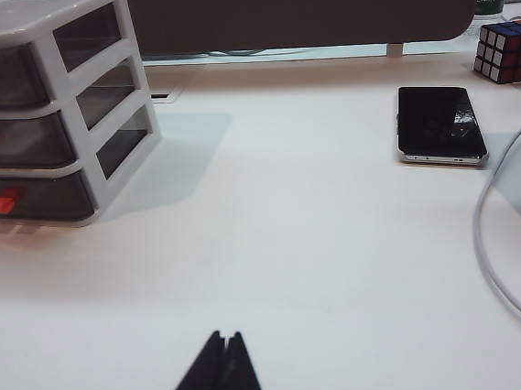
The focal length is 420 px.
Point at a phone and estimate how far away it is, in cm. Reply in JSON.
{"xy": [440, 124], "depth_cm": 43.3}
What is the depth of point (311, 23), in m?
0.612
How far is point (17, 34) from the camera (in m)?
0.266
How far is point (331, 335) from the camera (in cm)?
24.8
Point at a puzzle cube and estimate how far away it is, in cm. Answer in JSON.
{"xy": [510, 49], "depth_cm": 50.5}
